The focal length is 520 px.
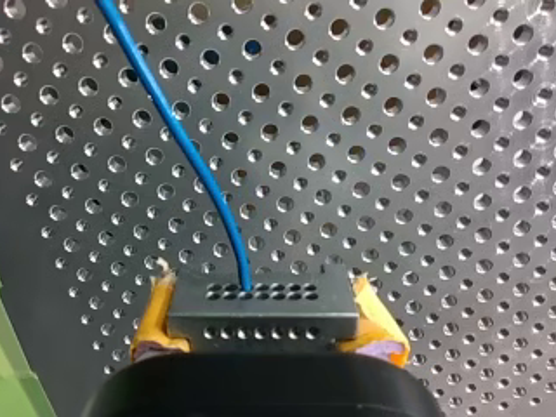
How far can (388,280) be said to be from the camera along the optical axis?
0.301 metres

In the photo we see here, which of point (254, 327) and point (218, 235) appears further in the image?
point (218, 235)

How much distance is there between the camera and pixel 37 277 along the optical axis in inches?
11.55

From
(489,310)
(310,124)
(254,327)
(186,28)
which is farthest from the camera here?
(489,310)

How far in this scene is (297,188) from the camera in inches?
10.82

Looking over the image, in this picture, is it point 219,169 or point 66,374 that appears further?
point 66,374

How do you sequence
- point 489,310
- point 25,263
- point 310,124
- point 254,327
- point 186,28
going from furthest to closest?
point 489,310 > point 25,263 > point 310,124 > point 186,28 > point 254,327

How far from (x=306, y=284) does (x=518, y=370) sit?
271 mm

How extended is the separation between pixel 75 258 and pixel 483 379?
260 mm

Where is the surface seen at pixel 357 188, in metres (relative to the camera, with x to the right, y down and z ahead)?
(0.042, -0.011, 0.281)

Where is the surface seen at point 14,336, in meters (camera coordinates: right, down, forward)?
(-0.161, 0.078, 0.312)

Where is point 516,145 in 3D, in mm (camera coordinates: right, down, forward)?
(118, -31, 268)

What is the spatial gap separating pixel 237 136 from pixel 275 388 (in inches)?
7.89

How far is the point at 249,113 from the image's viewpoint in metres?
0.260

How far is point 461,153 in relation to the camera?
0.271m

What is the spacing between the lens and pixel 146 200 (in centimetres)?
27.5

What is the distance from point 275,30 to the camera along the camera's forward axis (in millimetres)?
240

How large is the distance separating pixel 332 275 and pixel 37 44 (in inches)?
7.54

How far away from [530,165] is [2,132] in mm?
266

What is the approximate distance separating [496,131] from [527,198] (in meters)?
0.044

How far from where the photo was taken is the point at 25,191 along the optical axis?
0.271m

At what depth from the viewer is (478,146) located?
0.268 meters
